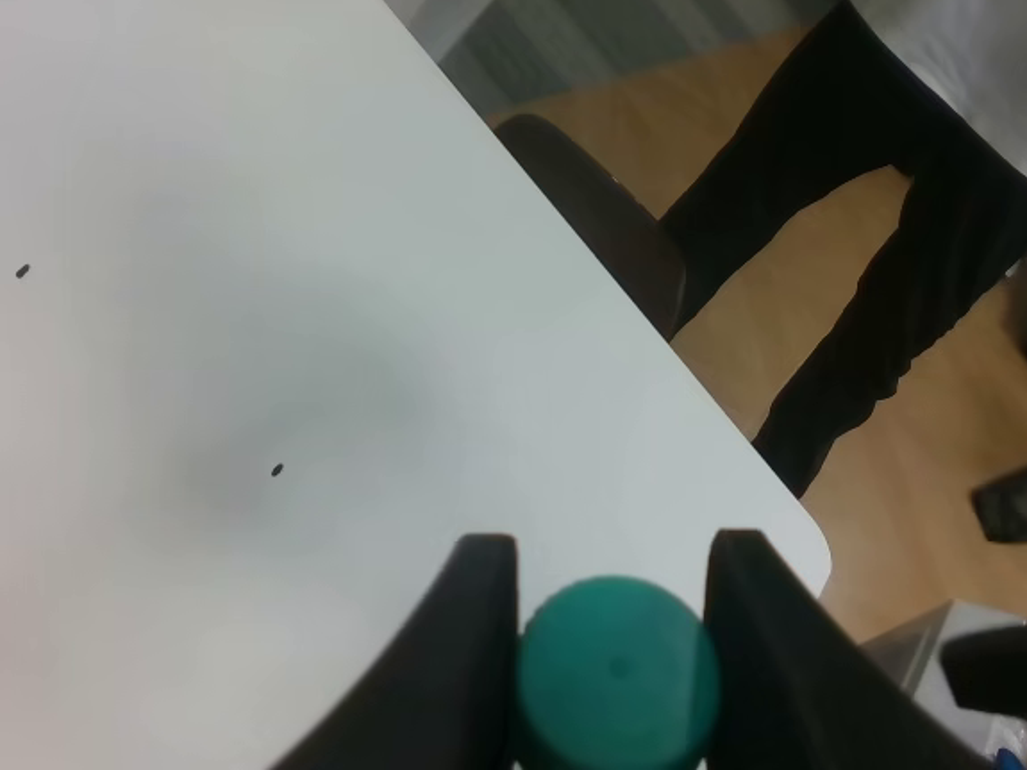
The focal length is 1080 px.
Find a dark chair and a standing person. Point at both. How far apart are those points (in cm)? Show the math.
Dark chair: at (601, 225), depth: about 119.7 cm
Standing person: at (929, 179), depth: about 121.4 cm
Gap across the image: about 37.0 cm
Depth gap = 121.4 - 119.7 = 1.7 cm
Total distance = sqrt(gap across the image^2 + depth gap^2) = sqrt(37.0^2 + 1.7^2) = 37.0 cm
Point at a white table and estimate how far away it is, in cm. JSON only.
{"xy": [217, 268], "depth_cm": 49.0}
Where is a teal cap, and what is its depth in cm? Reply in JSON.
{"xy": [618, 670], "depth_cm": 10.2}
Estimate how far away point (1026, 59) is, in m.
1.04
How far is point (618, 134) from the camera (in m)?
2.44
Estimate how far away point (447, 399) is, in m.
0.54
